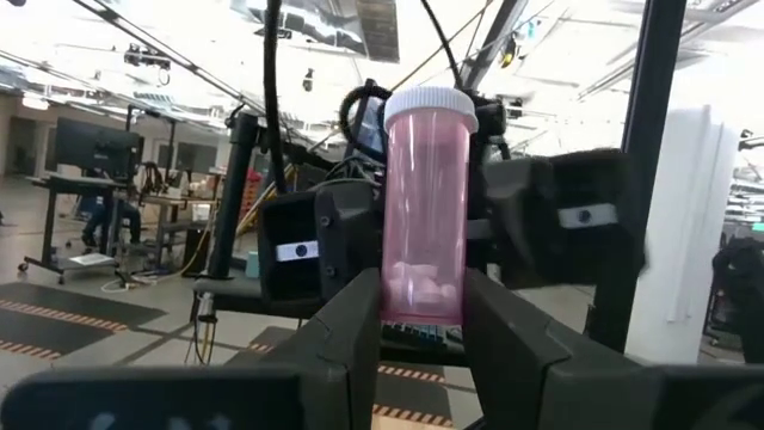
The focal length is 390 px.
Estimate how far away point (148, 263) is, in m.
3.91
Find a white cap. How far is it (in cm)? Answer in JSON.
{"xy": [442, 97], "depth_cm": 10.2}
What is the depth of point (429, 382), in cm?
261.5
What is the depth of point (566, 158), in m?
0.19
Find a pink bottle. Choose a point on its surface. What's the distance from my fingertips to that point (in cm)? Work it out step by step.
Where the fingertips would meet: at (421, 286), depth ≈ 11.0 cm
Pink bottle: at (431, 121), depth ≈ 10.2 cm
Forward = object depth − fingertip depth = 10.2 − 11.0 = -0.8 cm
Right of the fingertips ≈ 0.2 cm
Down from the fingertips ≈ -4.5 cm
Straight-line distance = √(forward² + right² + down²) = √((-0.8)² + 0.2² + (-4.5)²) = 4.6 cm
